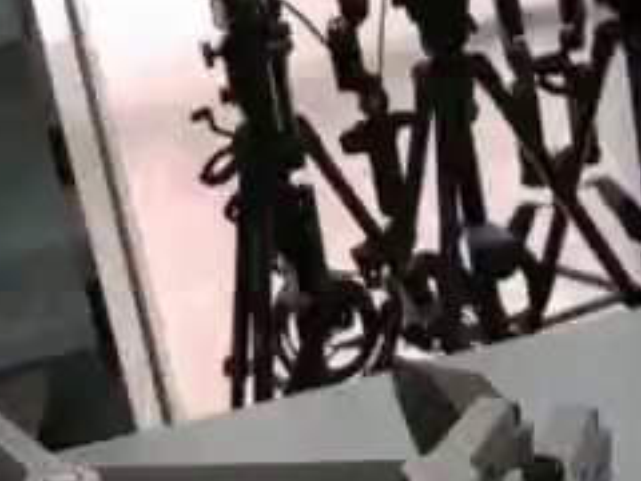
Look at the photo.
By my estimate, pixel x=436, y=33 is 1.22 meters from the camera.
Going straight from pixel x=492, y=231 to pixel x=436, y=33 covers 0.29 meters.
The scene depth at pixel x=532, y=356 is 0.57 meters.
Out of pixel x=492, y=231 and pixel x=185, y=46, the one further from the camera is pixel x=185, y=46.
Pixel x=44, y=156 and pixel x=343, y=351 are 0.53 meters apart.
